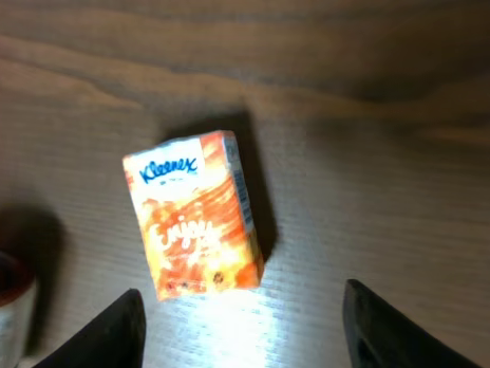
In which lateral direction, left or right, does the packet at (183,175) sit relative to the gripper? left
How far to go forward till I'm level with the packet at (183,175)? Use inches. 2.9
